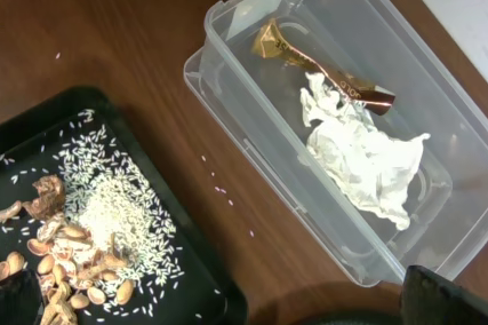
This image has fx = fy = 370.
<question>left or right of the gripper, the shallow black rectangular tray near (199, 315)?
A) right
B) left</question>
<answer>B</answer>
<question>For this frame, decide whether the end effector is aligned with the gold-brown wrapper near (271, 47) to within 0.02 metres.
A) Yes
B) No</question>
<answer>B</answer>
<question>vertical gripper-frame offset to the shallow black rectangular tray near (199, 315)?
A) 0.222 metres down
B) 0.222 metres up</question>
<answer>A</answer>
